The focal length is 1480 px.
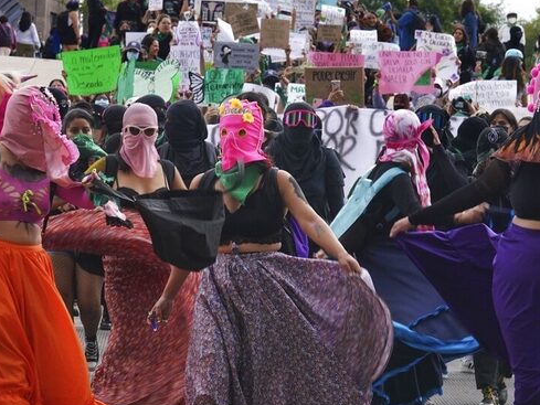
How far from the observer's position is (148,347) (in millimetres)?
7694

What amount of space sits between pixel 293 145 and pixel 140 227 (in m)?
2.32

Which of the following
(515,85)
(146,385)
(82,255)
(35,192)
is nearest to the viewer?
(35,192)

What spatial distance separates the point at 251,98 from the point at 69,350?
4150 millimetres

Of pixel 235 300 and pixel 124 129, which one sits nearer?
pixel 235 300

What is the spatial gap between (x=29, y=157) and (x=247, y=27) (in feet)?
39.9

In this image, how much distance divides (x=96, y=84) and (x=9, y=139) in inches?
374

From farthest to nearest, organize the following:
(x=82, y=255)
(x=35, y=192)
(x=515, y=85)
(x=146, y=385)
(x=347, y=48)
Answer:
(x=347, y=48) > (x=515, y=85) > (x=82, y=255) > (x=146, y=385) > (x=35, y=192)

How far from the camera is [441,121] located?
1094 centimetres

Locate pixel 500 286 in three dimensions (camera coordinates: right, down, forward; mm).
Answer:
(1006, 366, 6424)

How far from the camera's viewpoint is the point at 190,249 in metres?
6.28

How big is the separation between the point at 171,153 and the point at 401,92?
6420 mm

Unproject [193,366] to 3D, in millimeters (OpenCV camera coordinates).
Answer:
(-334, 721, 6476)

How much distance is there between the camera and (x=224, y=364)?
21.1 feet

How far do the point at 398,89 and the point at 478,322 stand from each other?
880 centimetres

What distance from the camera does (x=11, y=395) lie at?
19.6ft

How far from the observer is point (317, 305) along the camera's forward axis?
6.67 meters

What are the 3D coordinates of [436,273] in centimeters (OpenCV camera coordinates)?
(82, 35, 729)

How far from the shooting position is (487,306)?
7.06 metres

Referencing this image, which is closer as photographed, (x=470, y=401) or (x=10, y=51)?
(x=470, y=401)

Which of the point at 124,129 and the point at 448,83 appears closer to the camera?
the point at 124,129

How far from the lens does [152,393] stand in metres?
7.58

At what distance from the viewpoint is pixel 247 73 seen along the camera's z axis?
16.2m
